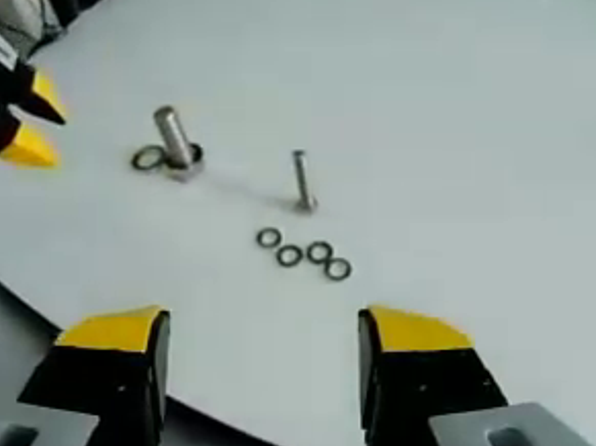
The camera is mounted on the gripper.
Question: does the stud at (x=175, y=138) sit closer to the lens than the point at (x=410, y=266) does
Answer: no

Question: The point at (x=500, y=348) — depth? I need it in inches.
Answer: 9.8 inches

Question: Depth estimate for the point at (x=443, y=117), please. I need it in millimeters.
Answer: 374 millimeters

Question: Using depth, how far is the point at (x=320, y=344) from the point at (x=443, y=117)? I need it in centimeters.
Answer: 23.0 centimeters

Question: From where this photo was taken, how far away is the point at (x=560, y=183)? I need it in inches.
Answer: 12.3 inches

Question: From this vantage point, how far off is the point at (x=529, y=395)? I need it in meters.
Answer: 0.228 meters

